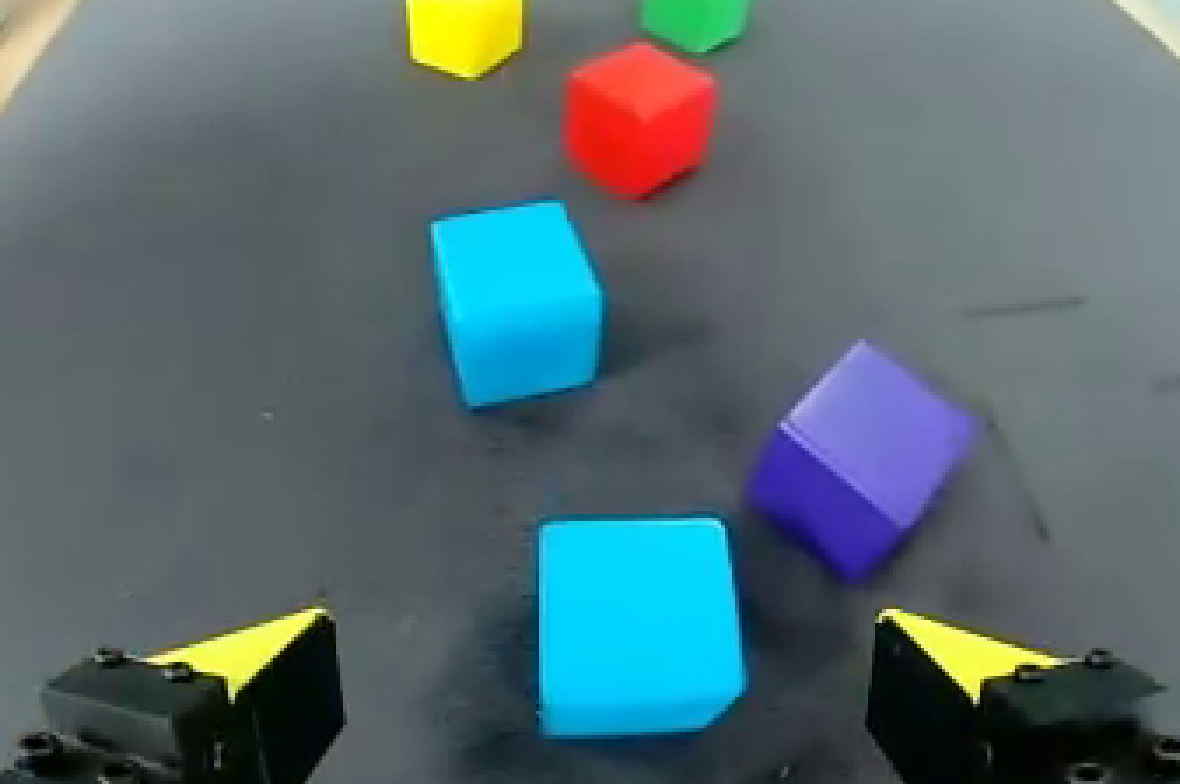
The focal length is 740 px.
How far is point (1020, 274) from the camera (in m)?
0.206
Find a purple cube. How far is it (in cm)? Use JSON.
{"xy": [856, 453], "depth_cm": 12.7}
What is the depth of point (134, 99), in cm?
22.5
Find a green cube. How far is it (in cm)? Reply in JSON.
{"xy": [698, 1], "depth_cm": 24.6}
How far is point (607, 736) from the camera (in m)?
0.119
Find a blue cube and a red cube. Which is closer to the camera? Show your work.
Blue cube: pixel (639, 624), depth ≈ 10.3 cm
Red cube: pixel (639, 113), depth ≈ 18.5 cm
Compare the depths: 10.3 < 18.5
Closer to the camera: blue cube
